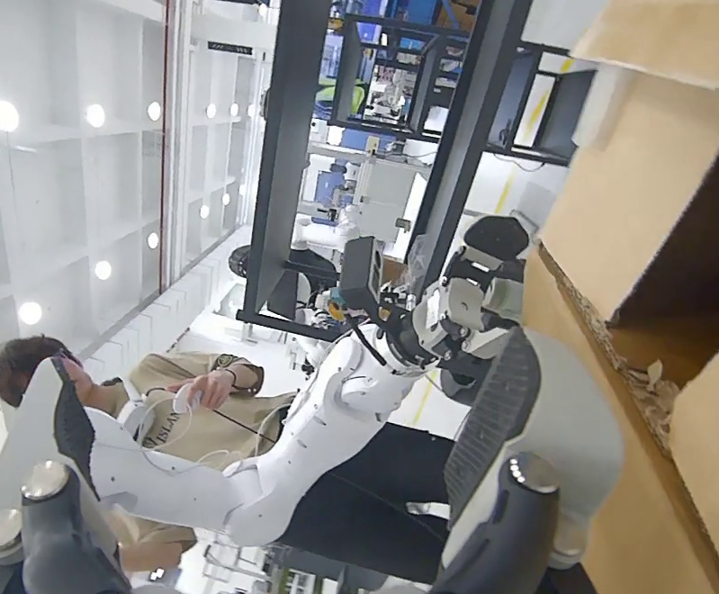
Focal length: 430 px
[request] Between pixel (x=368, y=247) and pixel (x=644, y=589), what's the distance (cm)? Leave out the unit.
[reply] 32.3
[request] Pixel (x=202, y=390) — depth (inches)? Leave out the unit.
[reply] 38.5
